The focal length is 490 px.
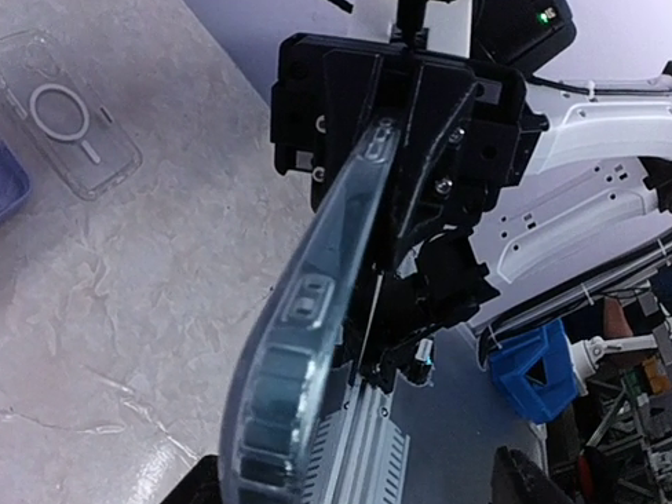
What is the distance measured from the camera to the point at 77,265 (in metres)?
0.292

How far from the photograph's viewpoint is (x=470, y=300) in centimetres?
48.9

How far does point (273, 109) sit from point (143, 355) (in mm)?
198

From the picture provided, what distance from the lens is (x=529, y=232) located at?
0.485 meters

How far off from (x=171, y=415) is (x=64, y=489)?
9.5 cm

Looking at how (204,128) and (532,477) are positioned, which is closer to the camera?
(532,477)

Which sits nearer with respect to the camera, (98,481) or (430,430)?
(98,481)

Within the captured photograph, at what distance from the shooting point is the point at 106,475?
24.0cm

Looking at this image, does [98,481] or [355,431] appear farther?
[355,431]

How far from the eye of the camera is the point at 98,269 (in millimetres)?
305

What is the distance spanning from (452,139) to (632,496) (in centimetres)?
371.7

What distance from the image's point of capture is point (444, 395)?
0.621m

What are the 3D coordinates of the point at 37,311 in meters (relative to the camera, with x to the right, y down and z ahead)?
(-0.179, 0.037, 0.253)

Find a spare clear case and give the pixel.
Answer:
[59, 126]

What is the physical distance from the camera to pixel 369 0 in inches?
6.81

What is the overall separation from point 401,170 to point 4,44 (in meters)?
0.353

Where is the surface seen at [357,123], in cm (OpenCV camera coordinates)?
(0.7, -4.2, 15.7)

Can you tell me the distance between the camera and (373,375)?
19.57 inches

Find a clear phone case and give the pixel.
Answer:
(307, 318)
